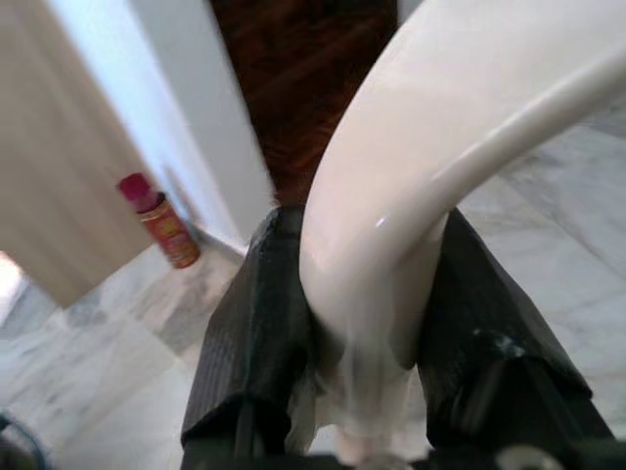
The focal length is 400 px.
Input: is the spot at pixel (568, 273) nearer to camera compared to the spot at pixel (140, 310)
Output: yes
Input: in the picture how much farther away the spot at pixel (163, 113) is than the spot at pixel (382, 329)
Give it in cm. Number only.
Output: 80.6
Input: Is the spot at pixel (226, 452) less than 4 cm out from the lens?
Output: no
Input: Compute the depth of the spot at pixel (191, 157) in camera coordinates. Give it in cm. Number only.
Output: 91.8
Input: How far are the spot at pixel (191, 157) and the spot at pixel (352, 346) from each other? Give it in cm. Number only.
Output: 92.2
